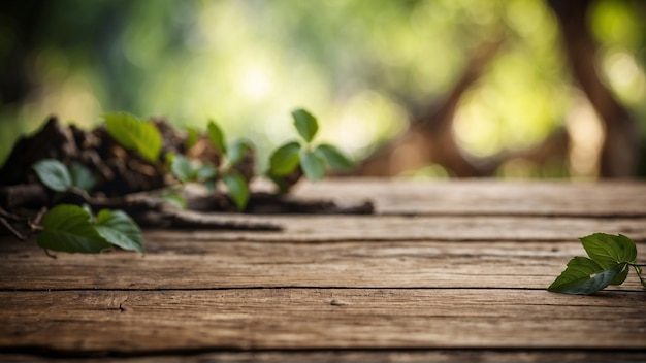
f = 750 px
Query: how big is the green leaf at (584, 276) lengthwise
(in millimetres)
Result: Approximately 55 millimeters.
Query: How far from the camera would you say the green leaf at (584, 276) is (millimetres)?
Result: Estimated at 502 millimeters.
